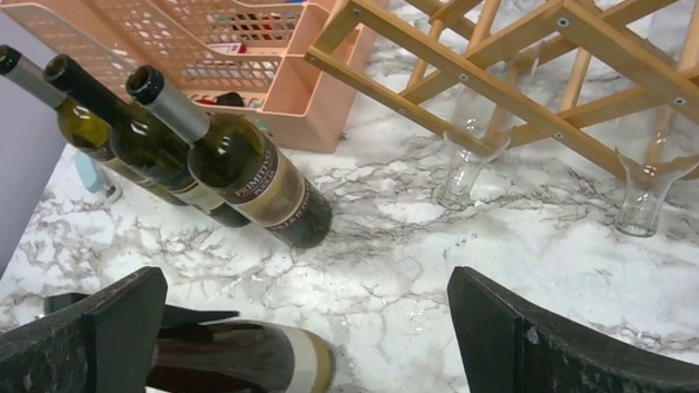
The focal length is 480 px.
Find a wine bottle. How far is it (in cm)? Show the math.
Pixel: (238, 165)
Edge pixels: (204, 184), (253, 125)
Size in pixels = sqrt((253 - 204)^2 + (184 - 125)^2) = 77 px
Actual size: about 6.8 cm
Distance = focal length * actual size / size in pixels = 480 * 6.8 / 77 = 42.4 cm
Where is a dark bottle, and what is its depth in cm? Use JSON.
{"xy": [85, 129], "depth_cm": 52.4}
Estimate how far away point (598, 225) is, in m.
0.462
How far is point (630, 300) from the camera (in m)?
0.428
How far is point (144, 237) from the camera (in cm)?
69.6
